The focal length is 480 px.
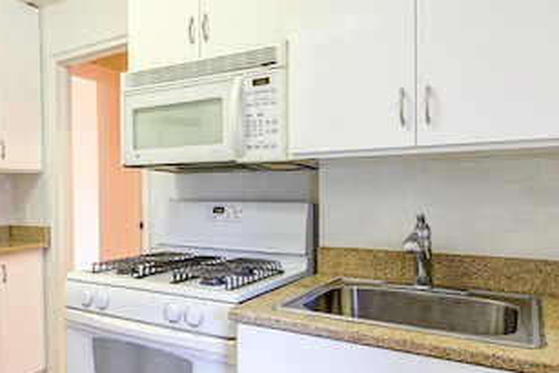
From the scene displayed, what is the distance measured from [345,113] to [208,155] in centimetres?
51

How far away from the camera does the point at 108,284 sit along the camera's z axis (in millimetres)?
1588

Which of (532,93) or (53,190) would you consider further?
(53,190)

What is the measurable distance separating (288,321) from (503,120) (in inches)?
29.7

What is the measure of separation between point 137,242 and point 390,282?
2.83 m

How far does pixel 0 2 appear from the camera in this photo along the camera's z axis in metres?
2.55

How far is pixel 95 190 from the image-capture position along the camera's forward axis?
3575mm

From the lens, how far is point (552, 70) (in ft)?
4.23

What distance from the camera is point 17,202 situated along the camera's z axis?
115 inches

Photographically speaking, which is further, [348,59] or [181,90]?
[181,90]

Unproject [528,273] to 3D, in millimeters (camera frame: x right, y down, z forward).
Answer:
(768, 279, 1639)

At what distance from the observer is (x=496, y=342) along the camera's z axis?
3.65 ft

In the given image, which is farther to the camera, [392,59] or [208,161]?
[208,161]

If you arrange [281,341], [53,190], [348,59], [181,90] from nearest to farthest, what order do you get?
1. [281,341]
2. [348,59]
3. [181,90]
4. [53,190]

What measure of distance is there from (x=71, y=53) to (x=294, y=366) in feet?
7.43

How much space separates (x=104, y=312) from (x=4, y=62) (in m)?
1.78

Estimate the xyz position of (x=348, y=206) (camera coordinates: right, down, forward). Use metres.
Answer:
(0.25, 0.08, 1.91)

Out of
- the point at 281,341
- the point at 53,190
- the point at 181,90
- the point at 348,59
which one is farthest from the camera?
the point at 53,190

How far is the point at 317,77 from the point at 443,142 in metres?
0.42

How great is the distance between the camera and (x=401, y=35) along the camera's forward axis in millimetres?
1437

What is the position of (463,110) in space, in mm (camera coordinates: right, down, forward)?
(475, -201, 1372)

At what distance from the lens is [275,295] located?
1514 mm

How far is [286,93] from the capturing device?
1620mm
